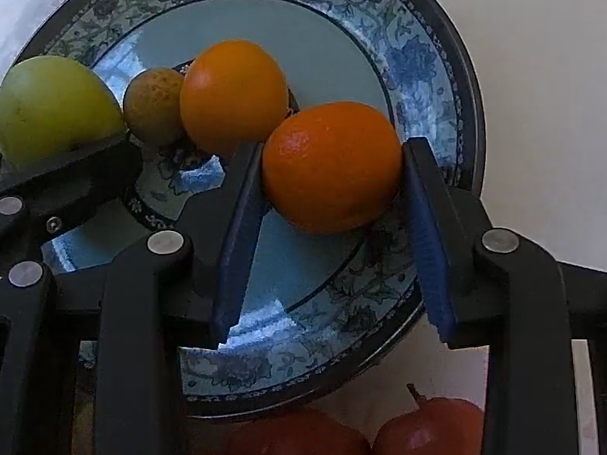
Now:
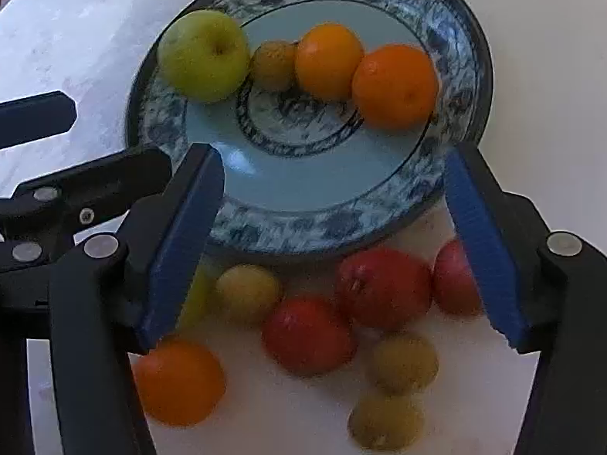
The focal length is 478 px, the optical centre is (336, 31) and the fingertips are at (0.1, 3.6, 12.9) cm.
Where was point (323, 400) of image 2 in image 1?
out of view
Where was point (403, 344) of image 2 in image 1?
out of view
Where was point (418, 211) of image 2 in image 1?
[356, 365]
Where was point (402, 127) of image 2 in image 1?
[338, 219]
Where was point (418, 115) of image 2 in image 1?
[365, 202]
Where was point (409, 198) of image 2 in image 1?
[343, 335]
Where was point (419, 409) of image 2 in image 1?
out of view
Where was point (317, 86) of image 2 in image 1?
[212, 139]
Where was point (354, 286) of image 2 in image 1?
out of view
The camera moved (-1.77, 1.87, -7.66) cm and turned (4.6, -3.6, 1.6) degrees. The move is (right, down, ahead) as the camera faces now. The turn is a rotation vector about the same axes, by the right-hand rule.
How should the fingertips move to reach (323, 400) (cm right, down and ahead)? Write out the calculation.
In image 1: out of view, so can't triangulate
Depth by eye ~ 13.2 cm
Right of the camera ~ -0.4 cm
Down from the camera ~ 13.1 cm
From the fingertips = (right, down, depth) - fingertips = (-0.4, 13.1, 13.2) - (0.1, 3.6, 12.9) = (-0.5, 9.5, 0.3) cm
Is that point where the fingertips would close? no
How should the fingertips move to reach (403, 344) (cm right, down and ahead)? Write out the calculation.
In image 1: out of view, so can't triangulate
Depth by eye ~ 12.7 cm
Right of the camera ~ 2.1 cm
Down from the camera ~ 9.9 cm
From the fingertips = (right, down, depth) - fingertips = (2.1, 9.9, 12.7) - (0.1, 3.6, 12.9) = (2.0, 6.3, -0.2) cm
Is that point where the fingertips would close? no
